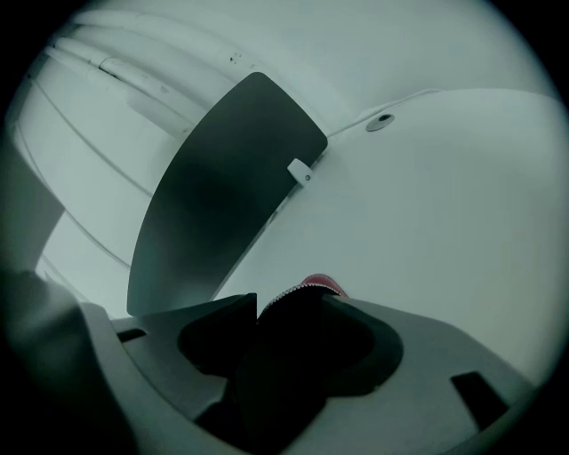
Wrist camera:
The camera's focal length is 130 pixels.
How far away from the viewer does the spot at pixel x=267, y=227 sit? 28.2 cm or so.
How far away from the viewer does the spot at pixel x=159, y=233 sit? 21.6 cm or so.
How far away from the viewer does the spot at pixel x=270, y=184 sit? 25.5 cm or so.
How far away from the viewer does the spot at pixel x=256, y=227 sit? 27.4 cm or so.
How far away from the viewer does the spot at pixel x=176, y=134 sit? 30.4 cm or so.
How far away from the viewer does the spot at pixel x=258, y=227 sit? 27.6 cm or so.
